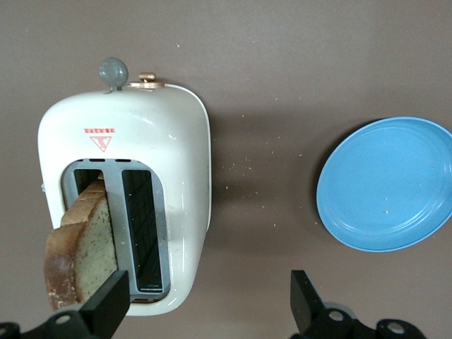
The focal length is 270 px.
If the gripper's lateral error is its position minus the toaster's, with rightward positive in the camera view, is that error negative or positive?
Positive
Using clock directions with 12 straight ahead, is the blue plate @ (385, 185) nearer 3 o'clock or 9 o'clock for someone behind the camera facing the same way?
3 o'clock
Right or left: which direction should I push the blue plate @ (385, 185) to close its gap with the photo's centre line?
Left
